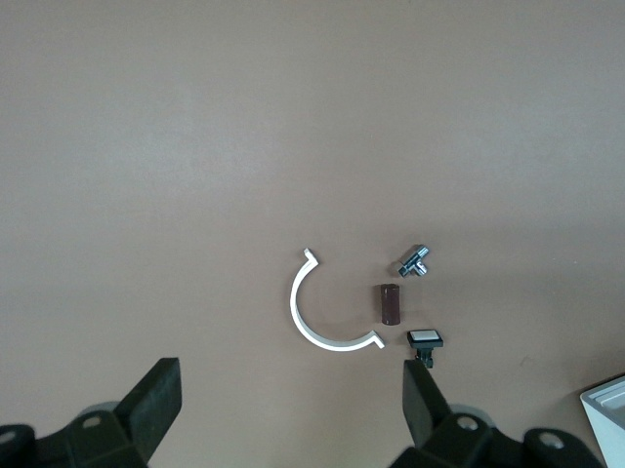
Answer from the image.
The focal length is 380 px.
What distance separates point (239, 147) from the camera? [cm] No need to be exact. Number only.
58
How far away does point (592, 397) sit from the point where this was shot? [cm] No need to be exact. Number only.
62
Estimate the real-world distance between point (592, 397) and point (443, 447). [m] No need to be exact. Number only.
0.70
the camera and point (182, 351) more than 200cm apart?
No.
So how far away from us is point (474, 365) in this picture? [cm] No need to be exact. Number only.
63
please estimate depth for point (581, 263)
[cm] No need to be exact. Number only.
61
